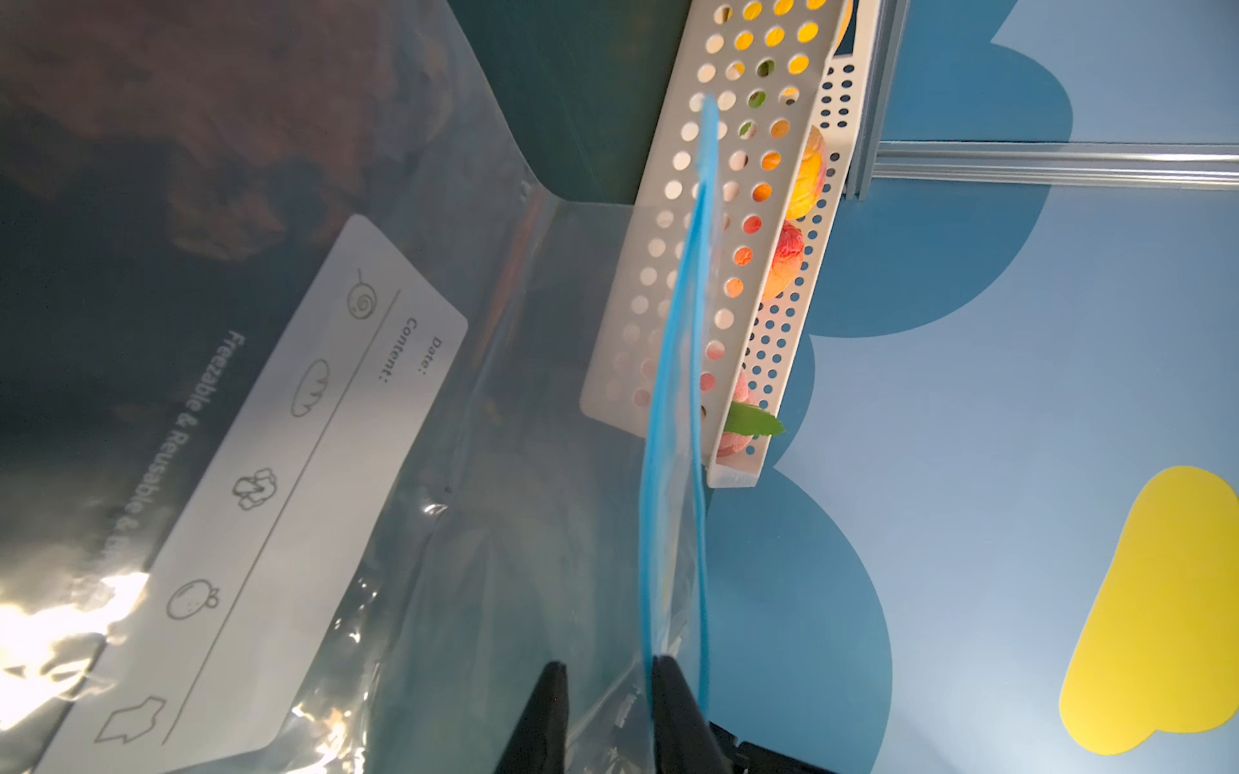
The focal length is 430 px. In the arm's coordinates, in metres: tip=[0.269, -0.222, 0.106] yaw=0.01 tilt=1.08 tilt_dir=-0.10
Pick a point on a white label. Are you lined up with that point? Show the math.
White label: pixel (204, 665)
Where the gripper would land if lowered straight down: (354, 521)
Offset right in the image ~ -0.042 m
Offset up in the image ~ -0.010 m
Image right, in the arm's axes = (cos(yaw), sin(yaw)) = (cos(0.01), sin(0.01)) = (1.000, 0.010)
Image up, in the arm's axes = (-sin(yaw), cos(yaw)) = (-0.010, 1.000)
Move = offset right * image right + offset up * image up = -0.042 * (1.000, 0.010) + (-0.010) * (-0.010, 1.000) = (-0.042, -0.010) m
New position = tip + move = (0.269, -0.222) + (-0.042, -0.010) = (0.227, -0.232) m
Length of the move = sqrt((-0.042)**2 + (-0.010)**2) = 0.043 m
Lined up (within 0.02 m)? 0.043 >= 0.02, so no
